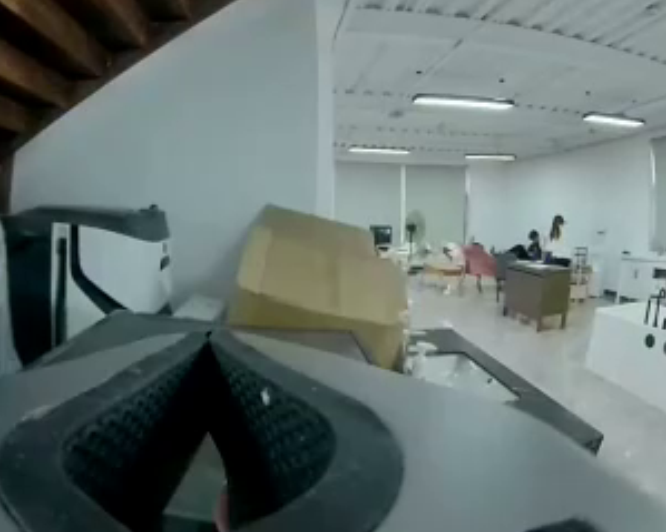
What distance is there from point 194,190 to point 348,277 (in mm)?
875

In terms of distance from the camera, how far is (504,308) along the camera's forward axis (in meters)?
4.743

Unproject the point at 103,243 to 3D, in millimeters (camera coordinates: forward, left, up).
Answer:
(994, 781, 42)

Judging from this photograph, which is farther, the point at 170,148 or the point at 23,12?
the point at 170,148

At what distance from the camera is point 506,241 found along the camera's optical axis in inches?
235.42

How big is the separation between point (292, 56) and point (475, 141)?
4294mm

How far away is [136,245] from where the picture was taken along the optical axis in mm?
1081

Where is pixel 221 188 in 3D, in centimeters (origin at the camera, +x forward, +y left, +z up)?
(152.6, 52.0, 36.4)

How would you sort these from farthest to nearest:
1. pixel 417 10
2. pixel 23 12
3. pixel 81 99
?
pixel 417 10 > pixel 81 99 > pixel 23 12

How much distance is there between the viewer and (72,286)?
97.0 cm

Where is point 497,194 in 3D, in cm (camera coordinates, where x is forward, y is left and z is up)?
(573.8, -279.7, 105.5)

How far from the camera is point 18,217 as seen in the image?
88.5 cm

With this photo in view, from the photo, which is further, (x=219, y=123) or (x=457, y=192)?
(x=457, y=192)

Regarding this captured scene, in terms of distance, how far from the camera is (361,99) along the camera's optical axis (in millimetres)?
3783

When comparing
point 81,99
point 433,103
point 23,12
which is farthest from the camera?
point 433,103

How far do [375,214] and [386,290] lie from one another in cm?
510.4

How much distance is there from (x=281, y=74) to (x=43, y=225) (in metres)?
1.289

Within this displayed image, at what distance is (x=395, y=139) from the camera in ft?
16.748

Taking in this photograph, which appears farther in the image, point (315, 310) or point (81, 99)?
point (81, 99)

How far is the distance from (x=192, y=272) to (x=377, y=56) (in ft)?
8.306

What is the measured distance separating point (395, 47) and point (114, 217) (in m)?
2.678

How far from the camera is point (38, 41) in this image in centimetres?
75.4

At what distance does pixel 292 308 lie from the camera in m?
1.021
